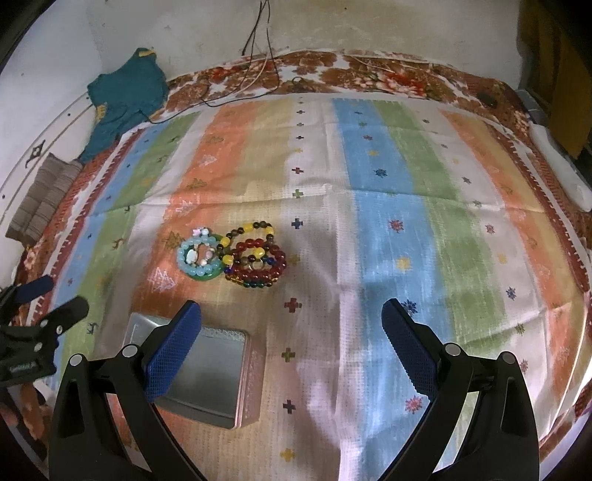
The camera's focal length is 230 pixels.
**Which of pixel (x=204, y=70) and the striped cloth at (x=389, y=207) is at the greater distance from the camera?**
pixel (x=204, y=70)

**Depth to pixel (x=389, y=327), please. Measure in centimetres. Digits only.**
10.1

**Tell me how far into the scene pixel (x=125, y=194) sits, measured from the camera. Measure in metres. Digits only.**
0.400

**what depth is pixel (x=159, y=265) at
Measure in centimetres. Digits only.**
29.1

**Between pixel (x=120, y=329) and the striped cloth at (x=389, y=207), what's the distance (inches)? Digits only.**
16.8

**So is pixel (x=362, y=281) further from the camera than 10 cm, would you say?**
yep

